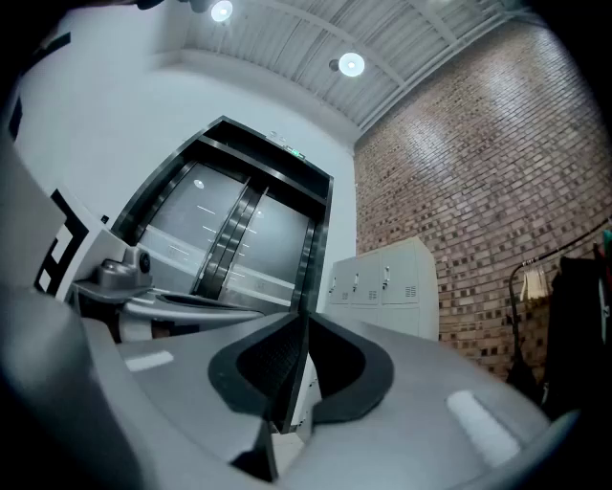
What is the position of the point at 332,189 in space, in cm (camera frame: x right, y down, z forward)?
(40.0, -81.5, 209.6)

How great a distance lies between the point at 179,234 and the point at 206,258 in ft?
1.165

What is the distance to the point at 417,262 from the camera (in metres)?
0.802

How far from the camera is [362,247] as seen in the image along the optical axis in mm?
1863

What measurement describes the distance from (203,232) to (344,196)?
6.726ft

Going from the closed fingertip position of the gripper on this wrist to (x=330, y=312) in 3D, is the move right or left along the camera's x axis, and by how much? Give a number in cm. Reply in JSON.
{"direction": "right", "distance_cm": 24.4}

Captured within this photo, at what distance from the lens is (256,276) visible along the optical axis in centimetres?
138.6

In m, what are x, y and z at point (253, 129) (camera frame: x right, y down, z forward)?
(-0.738, -1.606, 1.680)

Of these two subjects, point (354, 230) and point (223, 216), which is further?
point (354, 230)

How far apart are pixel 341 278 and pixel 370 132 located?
360.1 centimetres

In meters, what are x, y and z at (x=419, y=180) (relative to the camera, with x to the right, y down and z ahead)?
(1.365, -0.751, 1.398)

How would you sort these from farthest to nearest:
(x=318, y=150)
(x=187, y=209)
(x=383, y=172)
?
1. (x=318, y=150)
2. (x=383, y=172)
3. (x=187, y=209)

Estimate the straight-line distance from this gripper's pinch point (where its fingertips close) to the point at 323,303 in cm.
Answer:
143.6

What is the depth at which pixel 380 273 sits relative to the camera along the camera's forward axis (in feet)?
3.383

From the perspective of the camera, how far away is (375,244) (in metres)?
1.695

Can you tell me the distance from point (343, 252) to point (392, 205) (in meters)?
0.885

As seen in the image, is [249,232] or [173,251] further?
[249,232]

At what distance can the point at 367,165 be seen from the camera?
98.14 inches

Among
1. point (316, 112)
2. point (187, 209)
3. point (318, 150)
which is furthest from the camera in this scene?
point (316, 112)

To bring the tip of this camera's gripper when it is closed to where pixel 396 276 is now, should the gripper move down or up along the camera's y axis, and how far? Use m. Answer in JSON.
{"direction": "down", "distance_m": 0.181}

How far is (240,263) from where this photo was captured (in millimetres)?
1345

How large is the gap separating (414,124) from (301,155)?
198.9 cm

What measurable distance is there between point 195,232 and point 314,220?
1.421 metres

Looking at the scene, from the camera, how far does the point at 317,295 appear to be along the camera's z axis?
140.8cm

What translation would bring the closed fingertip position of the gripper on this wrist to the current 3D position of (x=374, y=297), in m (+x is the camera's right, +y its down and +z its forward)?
(0.519, 0.354, 0.878)

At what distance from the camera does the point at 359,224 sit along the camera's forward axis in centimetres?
211.6
